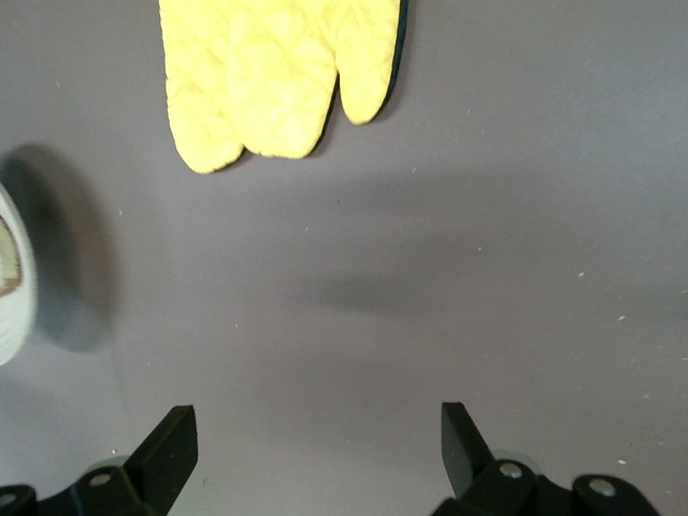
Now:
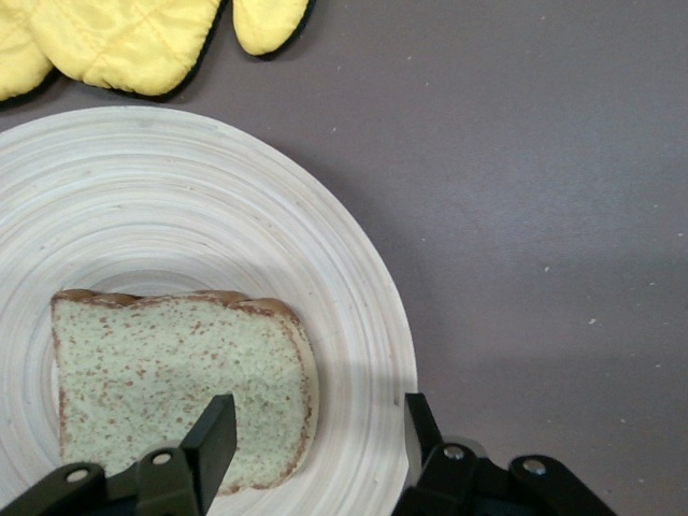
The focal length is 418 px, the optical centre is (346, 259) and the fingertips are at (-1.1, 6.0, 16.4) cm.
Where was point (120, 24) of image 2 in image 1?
[278, 118]
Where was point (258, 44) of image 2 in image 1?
[358, 119]
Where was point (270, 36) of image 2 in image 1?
[364, 113]
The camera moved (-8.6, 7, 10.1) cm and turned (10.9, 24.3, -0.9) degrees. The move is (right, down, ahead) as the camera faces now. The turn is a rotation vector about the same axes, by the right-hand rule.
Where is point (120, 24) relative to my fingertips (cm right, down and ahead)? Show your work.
In image 1: (278, 118)
Lens distortion: small
Corrected for the turn = (278, 118) rotated by (-10.9, -24.3, 0.9) degrees = (80, 184)
Parallax in y = 184 − 24 = 160 px
Pixels from centre = 184 − 259 = -75 px
Depth = (focal length × move down − pixels from centre × move ahead) ÷ parallax = (418 × 7 − (-75) × 10.1) ÷ 160 = (2926 − (-757.5)) ÷ 160 = 3683.5 ÷ 160 = 23.0 cm
Right of the camera ≈ -12.6 cm
Down from the camera ≈ -13.1 cm
Offset = (right, down, depth) − fingertips = (-12.6, -13.1, 23.0) − (-1.1, 6.0, 16.4) = (-11.5, -19.1, 6.6) cm
Between the fingers? no
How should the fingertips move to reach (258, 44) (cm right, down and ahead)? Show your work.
In image 1: (358, 119)
Lens distortion: small
Corrected for the turn = (358, 119) rotated by (-10.9, -24.3, 0.9) degrees = (177, 195)
Parallax in y = 195 − 44 = 151 px
Pixels from centre = 195 − 259 = -64 px
Depth = (focal length × move down − pixels from centre × move ahead) ÷ parallax = (418 × 7 − (-64) × 10.1) ÷ 151 = (2926 − (-646.4)) ÷ 151 = 3572.4 ÷ 151 = 23.7 cm
Right of the camera = (x − centre x) × depth ÷ focal length = (258 − 346) × 23.7 ÷ 418 = -5.0 cm
Down from the camera = (y − centre y) × depth ÷ focal length = (44 − 259) × 23.7 ÷ 418 = -12.2 cm
Offset = (right, down, depth) − fingertips = (-5.0, -12.2, 23.7) − (-1.1, 6.0, 16.4) = (-3.9, -18.2, 7.3) cm
Between the fingers? no
